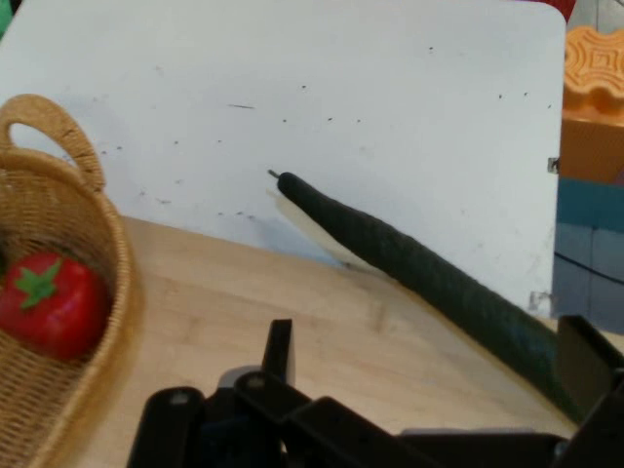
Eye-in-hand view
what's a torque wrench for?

It tightens a bolt or nut to a specific torque.

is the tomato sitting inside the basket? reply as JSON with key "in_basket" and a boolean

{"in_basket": true}

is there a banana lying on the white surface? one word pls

No

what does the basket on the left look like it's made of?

Woven wicker

Distance of pixel (287, 275) relative to the cucumber at (409, 262) (centimetres)? A rough figure will do. Write numbers in words.

Ten centimetres.

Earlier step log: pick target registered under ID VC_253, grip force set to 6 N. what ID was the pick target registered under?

The pick target was registered under ID VC_253.

please estimate depth for the cucumber at (409, 262)
(in centimetres) A rough figure will do. Write numbers in words.

Forty-four centimetres.

If you measured straight from pixel (390, 242) to pixel (591, 254) with a ruler, what would you get (centimetres)? A rough figure will do. Write numbers in words.

Eighty centimetres.

